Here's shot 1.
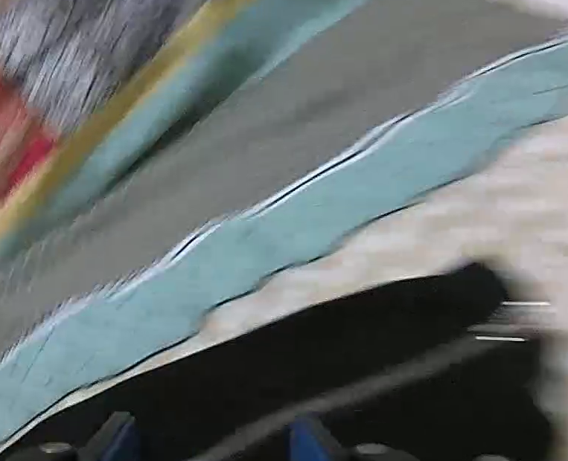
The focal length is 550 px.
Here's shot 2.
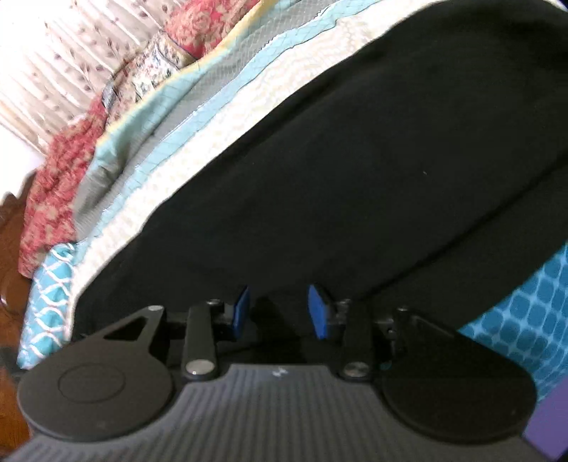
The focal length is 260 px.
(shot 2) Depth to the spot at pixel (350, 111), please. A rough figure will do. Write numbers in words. Seventeen centimetres.
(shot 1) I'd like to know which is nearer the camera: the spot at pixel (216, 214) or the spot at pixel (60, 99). The spot at pixel (216, 214).
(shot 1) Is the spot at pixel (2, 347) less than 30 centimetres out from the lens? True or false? False.
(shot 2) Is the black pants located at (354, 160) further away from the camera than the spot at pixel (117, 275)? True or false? False.
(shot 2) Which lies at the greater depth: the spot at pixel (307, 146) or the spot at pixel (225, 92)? The spot at pixel (225, 92).
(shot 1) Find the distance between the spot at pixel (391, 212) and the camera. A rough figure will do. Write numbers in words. Thirty-four centimetres.
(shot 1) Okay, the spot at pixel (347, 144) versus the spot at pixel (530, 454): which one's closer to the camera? The spot at pixel (530, 454).
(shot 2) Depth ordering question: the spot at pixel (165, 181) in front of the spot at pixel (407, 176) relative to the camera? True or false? False.
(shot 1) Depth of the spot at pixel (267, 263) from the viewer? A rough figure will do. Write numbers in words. Thirty-six centimetres.
